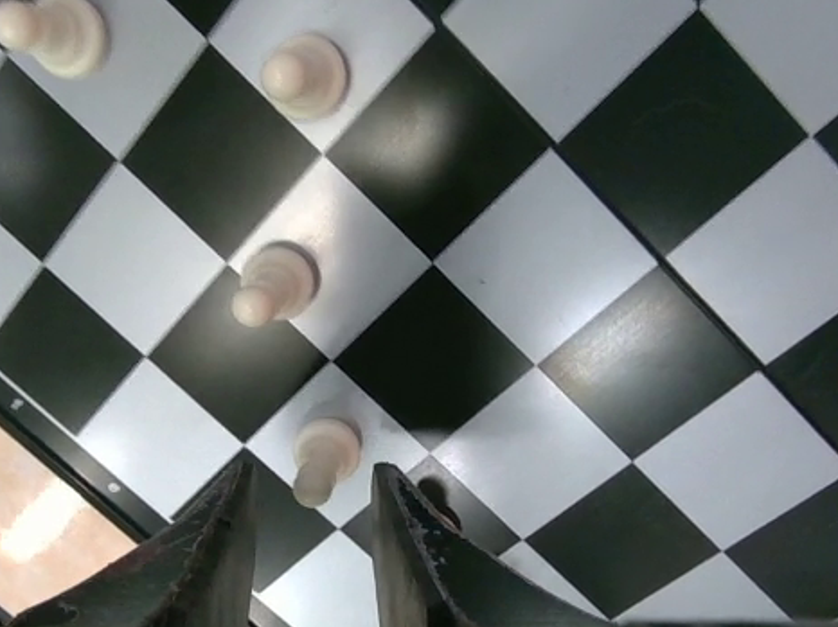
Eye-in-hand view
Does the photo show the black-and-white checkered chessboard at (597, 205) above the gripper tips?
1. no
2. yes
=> 2
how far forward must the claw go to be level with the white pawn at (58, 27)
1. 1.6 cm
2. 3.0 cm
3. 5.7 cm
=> 3
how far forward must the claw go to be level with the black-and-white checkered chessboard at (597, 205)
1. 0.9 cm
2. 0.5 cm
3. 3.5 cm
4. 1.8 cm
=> 3
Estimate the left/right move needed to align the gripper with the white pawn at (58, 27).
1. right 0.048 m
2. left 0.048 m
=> 2
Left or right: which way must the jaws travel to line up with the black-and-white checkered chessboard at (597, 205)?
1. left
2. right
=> 2
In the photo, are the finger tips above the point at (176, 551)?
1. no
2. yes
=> 2
